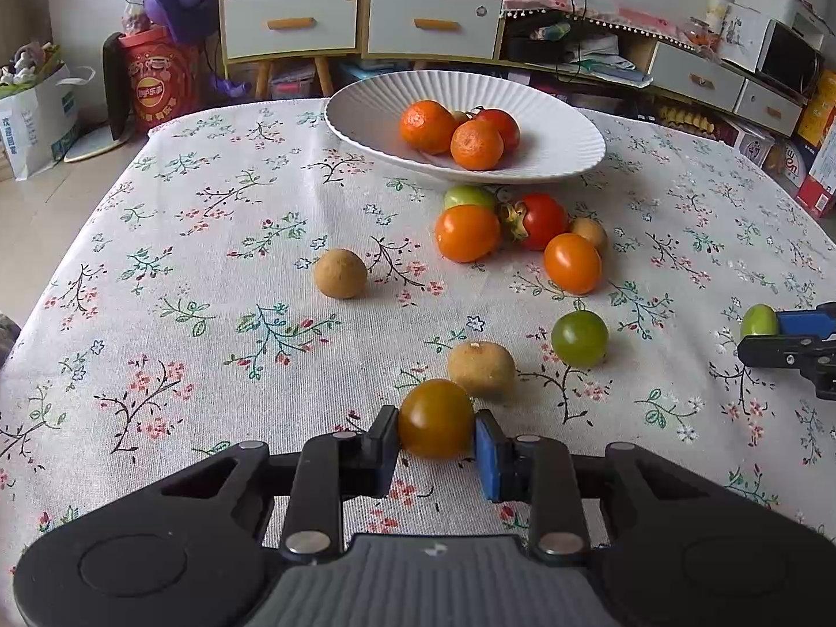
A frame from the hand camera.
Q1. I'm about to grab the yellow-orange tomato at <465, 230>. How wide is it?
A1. 0.036 meters

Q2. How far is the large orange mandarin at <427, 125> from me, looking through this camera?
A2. 0.281 meters

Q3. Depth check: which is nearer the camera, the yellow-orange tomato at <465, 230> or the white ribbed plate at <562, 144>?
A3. the yellow-orange tomato

